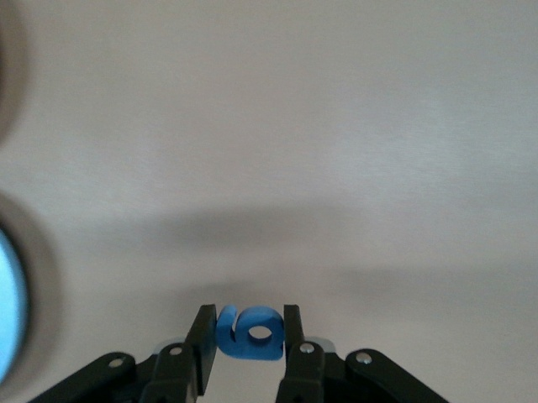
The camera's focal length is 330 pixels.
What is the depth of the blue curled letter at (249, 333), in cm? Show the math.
True size ≈ 2.3 cm
Endpoints: (248, 358), (251, 307)
Size in the image = sqrt((251 - 248)^2 + (358 - 307)^2) = 51 px
Depth = focal length * true size / size in the image = 330 * 2.3 / 51 = 14.9 cm
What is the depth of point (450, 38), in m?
0.23
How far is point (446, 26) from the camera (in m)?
0.23
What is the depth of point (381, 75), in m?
0.24
